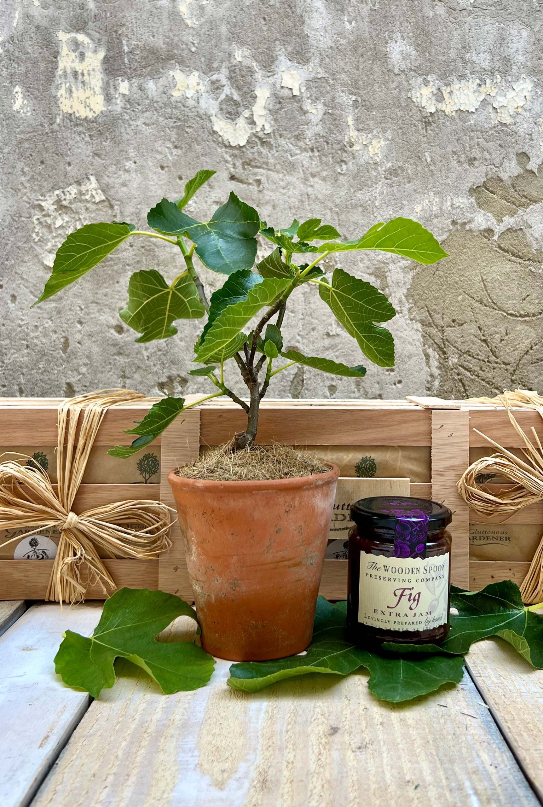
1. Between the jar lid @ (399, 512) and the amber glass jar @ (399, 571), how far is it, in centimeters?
About 3.8 cm.
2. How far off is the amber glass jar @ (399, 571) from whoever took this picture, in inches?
Its depth is about 19.7 in.
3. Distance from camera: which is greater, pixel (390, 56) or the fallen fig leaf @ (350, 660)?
Pixel (390, 56) sits farther back.
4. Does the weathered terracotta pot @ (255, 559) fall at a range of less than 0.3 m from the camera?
No.
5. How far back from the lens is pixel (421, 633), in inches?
Its depth is about 19.8 in.
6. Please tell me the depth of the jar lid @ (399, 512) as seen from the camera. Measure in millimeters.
Looks like 513 mm.
